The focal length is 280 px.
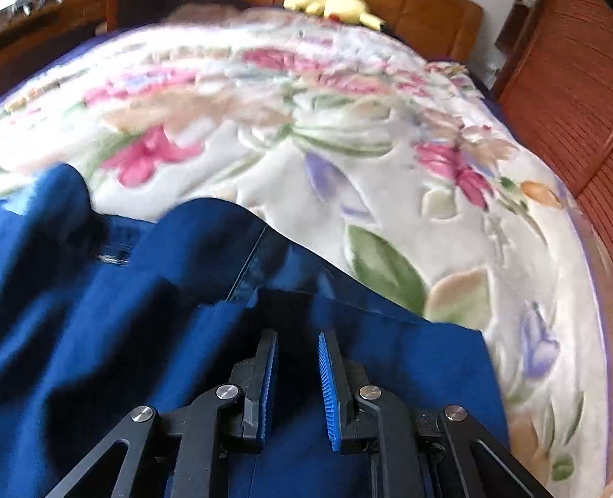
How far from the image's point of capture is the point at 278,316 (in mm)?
141

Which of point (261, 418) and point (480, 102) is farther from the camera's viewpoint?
point (480, 102)

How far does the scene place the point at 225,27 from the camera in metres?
0.673

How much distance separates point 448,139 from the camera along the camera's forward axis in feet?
1.208

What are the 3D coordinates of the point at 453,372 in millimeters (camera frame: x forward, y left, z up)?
(147, -91, -74)

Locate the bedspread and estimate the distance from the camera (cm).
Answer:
(345, 138), 29.2 cm

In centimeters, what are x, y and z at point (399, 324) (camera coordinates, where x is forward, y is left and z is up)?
(16.3, -5.7, -4.5)

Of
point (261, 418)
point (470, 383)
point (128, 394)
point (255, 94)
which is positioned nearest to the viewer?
point (261, 418)

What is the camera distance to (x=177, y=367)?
0.112 m

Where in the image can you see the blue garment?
[71, 313]

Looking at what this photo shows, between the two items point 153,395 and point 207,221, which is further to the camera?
point 207,221

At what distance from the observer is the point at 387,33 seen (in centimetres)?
88.7

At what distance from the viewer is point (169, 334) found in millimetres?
124

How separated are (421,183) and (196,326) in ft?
0.816

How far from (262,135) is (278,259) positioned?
0.509 ft

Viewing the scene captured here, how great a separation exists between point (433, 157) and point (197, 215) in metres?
0.284

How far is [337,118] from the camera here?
32.1 cm

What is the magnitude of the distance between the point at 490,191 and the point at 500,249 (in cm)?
10.3

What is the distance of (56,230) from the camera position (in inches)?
5.45
